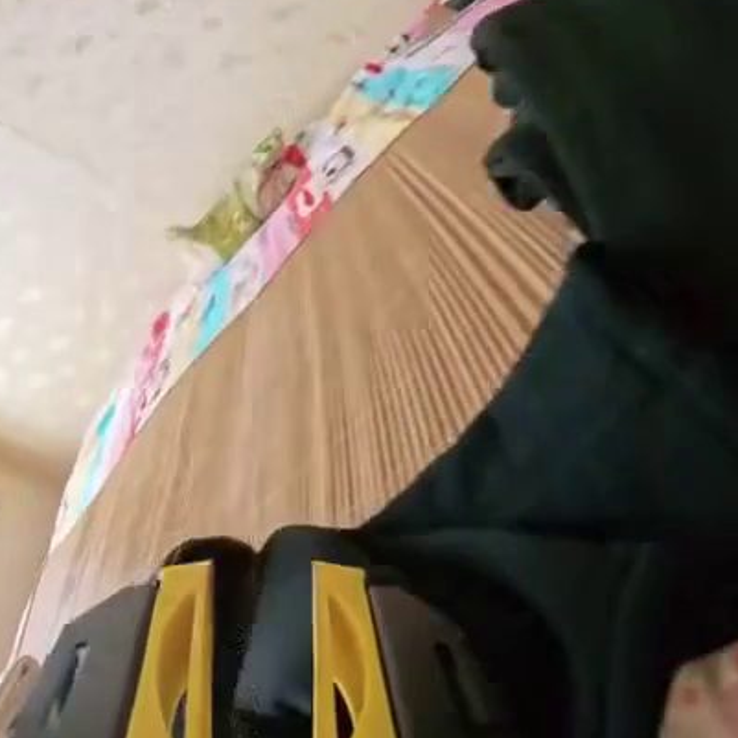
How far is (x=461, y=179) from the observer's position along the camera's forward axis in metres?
0.714

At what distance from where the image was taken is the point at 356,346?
64.9cm

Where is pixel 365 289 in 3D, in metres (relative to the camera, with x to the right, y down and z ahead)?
(-0.003, -0.109, 0.731)

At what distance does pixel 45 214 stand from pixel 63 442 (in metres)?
1.236

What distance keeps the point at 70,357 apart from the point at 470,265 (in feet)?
7.153

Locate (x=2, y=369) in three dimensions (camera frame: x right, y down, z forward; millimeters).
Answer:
(-1745, -139, 2147)

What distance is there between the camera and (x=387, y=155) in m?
1.033

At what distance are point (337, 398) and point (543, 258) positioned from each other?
0.271 meters

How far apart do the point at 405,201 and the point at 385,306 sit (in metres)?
0.249

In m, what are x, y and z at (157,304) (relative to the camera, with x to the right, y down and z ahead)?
(-0.867, -0.315, 2.115)

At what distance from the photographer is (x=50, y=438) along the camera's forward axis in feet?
7.847

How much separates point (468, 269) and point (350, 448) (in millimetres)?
228

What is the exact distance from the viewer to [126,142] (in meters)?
1.765

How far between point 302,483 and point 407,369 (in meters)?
0.165

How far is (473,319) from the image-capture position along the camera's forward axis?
1.656 ft

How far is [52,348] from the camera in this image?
84.44 inches

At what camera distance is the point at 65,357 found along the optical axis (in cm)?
218.0

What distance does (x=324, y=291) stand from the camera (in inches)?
33.28
